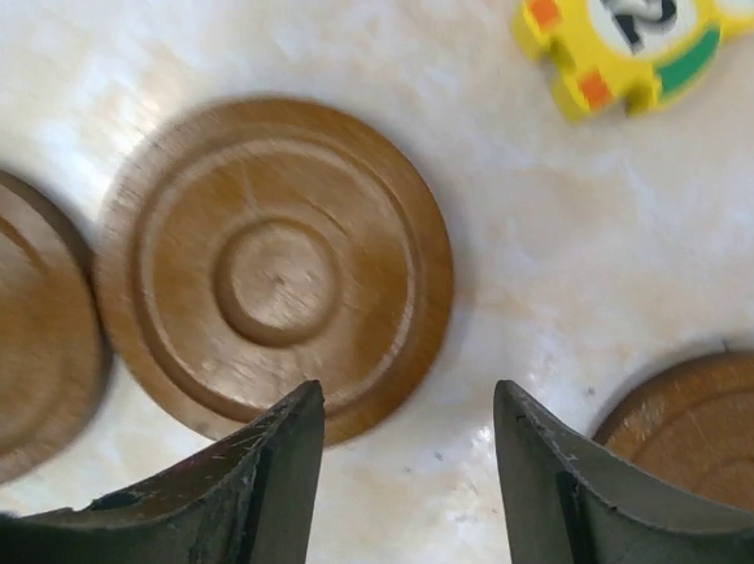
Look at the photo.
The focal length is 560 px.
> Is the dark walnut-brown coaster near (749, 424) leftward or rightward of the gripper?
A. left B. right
B.
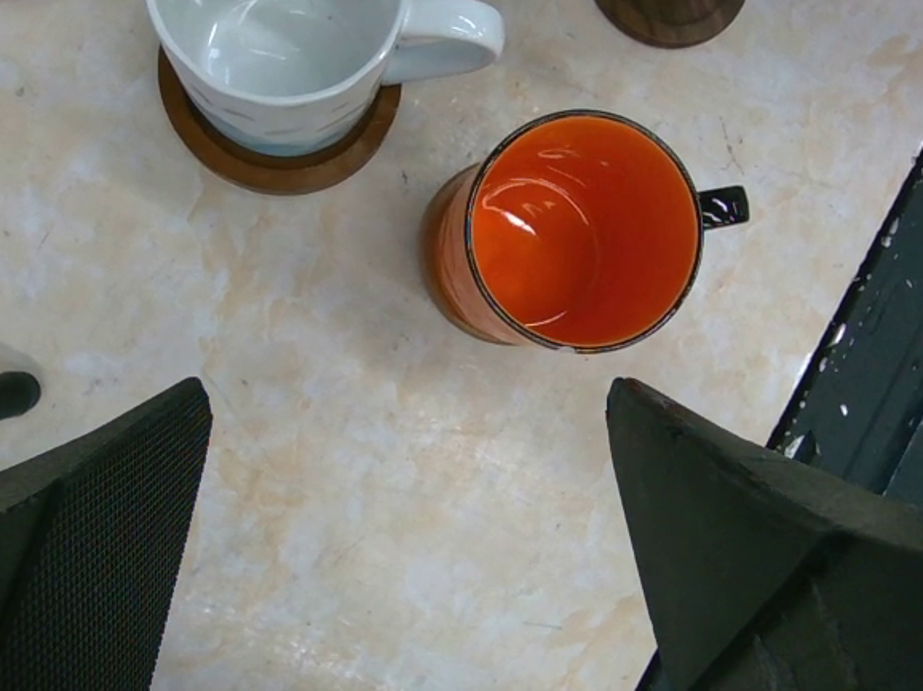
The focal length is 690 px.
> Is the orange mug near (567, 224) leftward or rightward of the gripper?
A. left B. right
B.
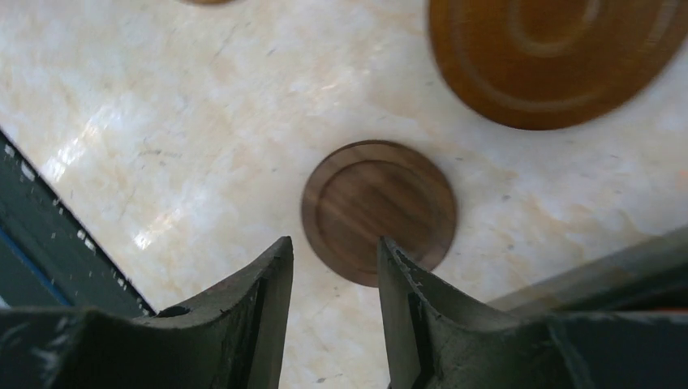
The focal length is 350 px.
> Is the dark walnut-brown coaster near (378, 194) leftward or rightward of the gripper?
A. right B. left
A.
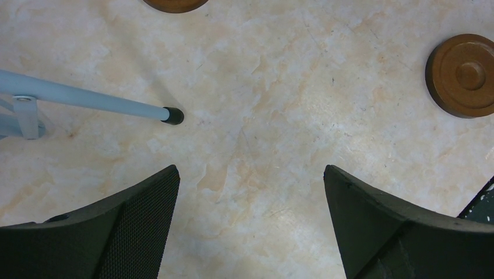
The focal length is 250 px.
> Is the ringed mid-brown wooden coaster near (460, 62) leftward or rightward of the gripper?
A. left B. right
B.
